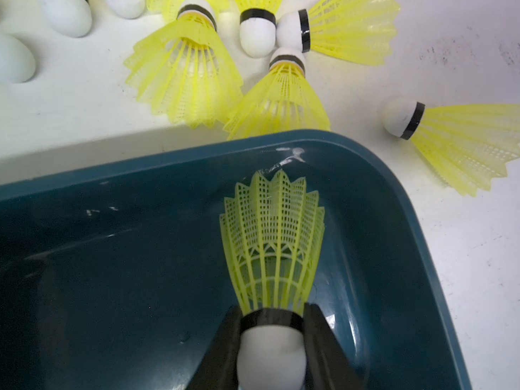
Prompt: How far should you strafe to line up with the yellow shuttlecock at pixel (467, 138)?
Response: 12.7 cm to the right

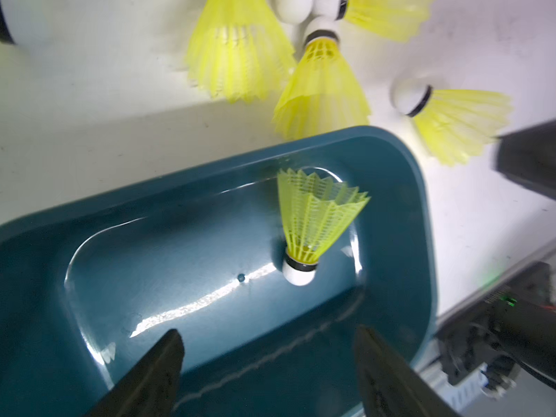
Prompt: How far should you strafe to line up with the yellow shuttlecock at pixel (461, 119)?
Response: 15.5 cm to the right

